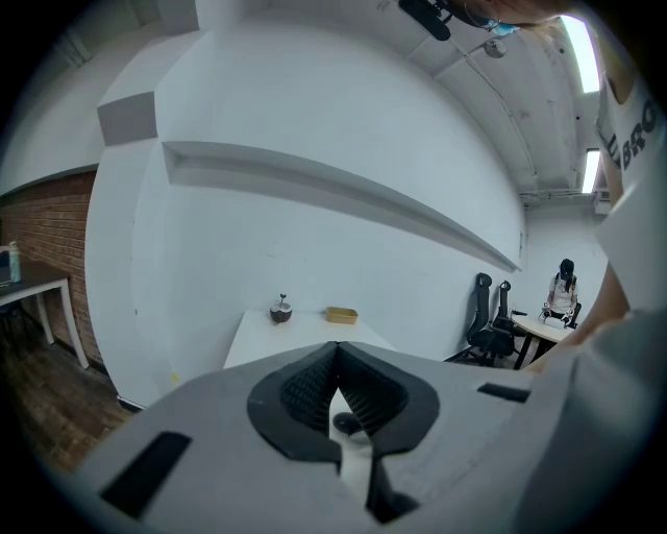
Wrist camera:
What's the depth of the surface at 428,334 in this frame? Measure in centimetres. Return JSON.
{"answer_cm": 127.5}
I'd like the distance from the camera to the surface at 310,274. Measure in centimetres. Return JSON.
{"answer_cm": 83.3}
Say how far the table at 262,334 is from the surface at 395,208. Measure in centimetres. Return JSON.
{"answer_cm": 102.9}
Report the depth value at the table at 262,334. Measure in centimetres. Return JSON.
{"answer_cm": 55.2}
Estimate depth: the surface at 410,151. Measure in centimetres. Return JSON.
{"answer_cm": 79.4}
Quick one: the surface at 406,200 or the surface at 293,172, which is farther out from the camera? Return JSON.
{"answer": "surface at 406,200"}
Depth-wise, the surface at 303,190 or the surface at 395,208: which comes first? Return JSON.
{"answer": "surface at 303,190"}
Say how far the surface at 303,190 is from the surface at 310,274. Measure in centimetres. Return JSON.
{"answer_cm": 44.8}
